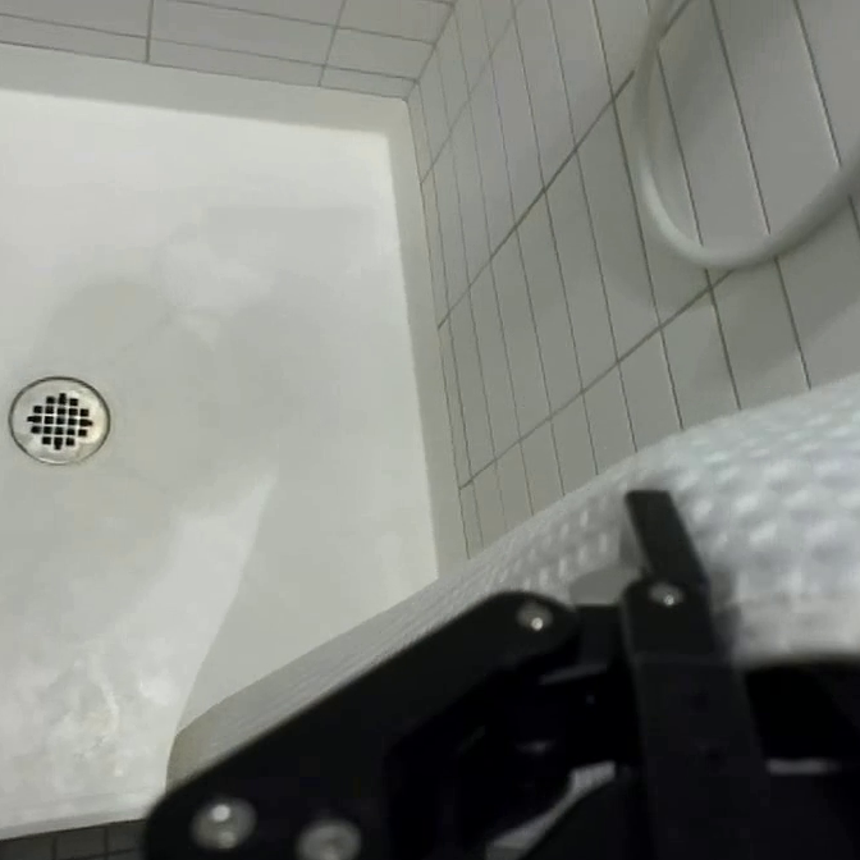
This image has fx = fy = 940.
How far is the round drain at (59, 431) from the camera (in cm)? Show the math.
Physical size: about 11.9 cm
Edge pixels: (59, 378), (59, 465)
Apparent size = 465 - 378 = 87 px
Distance = focal length * physical size / apparent size = 940 * 11.9 / 87 = 128.6 cm
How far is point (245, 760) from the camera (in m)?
0.094
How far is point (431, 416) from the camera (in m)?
1.395
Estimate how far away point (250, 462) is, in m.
1.294
